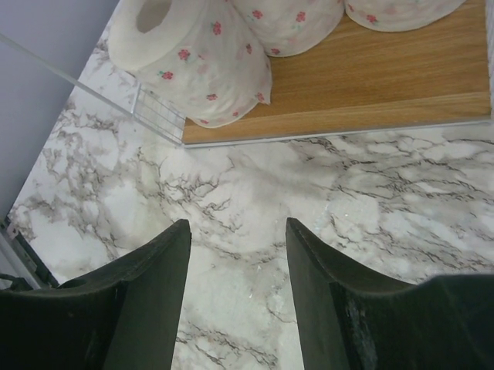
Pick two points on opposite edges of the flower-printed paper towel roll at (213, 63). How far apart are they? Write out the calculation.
Physical span ~ 14.5 cm
Edge pixels: (114, 63), (268, 63)
Span in pixels = 268 - 114 = 154 px
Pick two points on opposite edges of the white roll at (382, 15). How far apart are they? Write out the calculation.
Physical span ~ 7.9 cm
Edge pixels: (348, 15), (445, 15)
Span in pixels = 445 - 348 = 97 px
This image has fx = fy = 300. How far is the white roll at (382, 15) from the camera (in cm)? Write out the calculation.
Distance = focal length * physical span / span in pixels = 300 * 7.9 / 97 = 24.4 cm
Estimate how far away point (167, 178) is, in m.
0.371
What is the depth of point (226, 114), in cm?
31.2
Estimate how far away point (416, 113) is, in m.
0.239
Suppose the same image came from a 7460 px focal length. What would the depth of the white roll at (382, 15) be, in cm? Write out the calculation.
Distance = focal length * physical span / span in pixels = 7460 * 7.9 / 97 = 607.6 cm
